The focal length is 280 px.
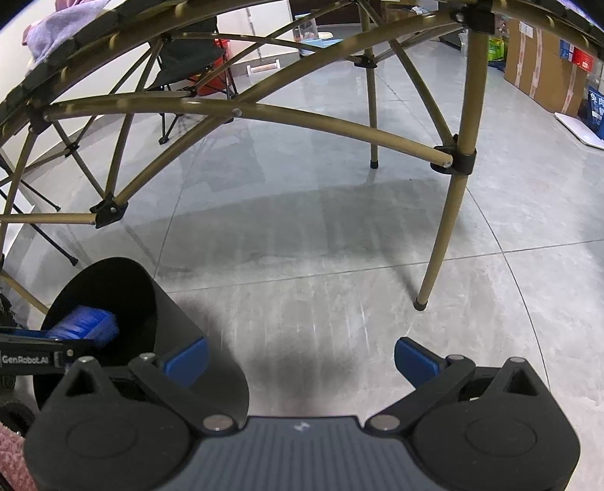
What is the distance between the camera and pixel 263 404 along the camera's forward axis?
407 millimetres

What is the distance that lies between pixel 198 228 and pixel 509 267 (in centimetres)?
74.4

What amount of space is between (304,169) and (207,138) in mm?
497

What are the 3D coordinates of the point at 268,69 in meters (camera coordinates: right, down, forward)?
(-0.202, -1.100, 1.511)

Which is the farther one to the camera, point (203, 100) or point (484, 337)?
point (484, 337)

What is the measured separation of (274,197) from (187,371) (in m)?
0.642

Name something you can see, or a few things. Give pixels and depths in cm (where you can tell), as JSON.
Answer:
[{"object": "bin", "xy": [180, 340]}, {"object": "pack", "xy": [86, 323], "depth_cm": 18.8}]

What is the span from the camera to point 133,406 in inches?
2.07

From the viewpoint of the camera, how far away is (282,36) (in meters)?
1.403

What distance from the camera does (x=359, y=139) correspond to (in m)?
0.226

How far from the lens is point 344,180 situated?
2.372ft

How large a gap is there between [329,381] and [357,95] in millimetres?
1122

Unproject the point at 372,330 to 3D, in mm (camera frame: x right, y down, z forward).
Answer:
(122, 145, 463)

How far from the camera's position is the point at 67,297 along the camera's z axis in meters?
0.268

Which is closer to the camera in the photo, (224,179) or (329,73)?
(224,179)

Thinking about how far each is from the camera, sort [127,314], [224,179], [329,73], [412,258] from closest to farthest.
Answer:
[127,314] → [412,258] → [224,179] → [329,73]

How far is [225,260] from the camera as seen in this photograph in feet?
2.001

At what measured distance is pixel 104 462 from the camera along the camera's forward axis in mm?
32
